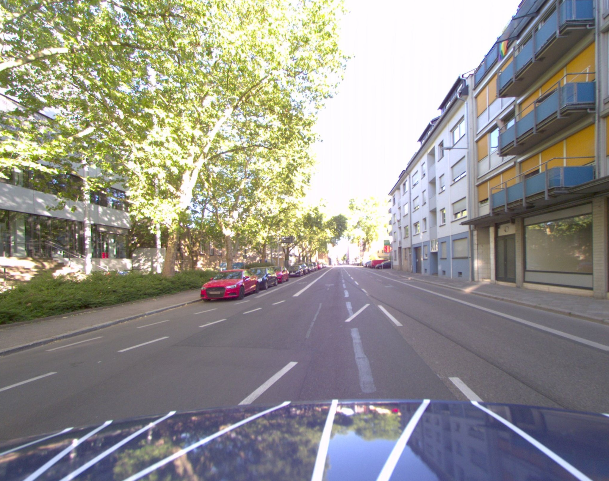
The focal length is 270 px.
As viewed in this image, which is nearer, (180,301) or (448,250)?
(180,301)

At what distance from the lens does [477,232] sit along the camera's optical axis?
51.8ft

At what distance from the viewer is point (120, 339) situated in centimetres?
720

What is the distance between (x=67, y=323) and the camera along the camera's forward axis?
9011mm

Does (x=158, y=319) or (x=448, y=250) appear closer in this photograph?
(x=158, y=319)

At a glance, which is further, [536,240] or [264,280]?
[264,280]

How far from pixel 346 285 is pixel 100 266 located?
22694mm

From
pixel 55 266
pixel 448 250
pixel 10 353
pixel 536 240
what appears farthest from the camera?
pixel 448 250

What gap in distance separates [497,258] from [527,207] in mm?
5103

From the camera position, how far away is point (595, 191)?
291 inches

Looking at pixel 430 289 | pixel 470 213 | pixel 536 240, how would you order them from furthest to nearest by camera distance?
pixel 470 213 → pixel 430 289 → pixel 536 240

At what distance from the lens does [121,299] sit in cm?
1168

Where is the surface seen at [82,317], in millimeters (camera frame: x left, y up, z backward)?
(7306, -2634, -9858)

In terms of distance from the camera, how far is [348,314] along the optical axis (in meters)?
8.34

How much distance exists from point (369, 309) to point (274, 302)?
4701 mm

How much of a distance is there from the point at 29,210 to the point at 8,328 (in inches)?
710

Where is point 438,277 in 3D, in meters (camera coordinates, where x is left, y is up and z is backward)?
(-11.47, -3.16, -21.37)

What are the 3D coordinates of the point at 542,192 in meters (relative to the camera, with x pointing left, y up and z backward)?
(-8.53, 1.73, -8.86)

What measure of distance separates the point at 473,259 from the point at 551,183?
8.85 meters

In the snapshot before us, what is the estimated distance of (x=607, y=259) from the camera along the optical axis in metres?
7.64

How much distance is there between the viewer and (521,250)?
463 inches

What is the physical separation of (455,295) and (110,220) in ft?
99.1

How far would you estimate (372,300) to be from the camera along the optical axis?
1102 cm
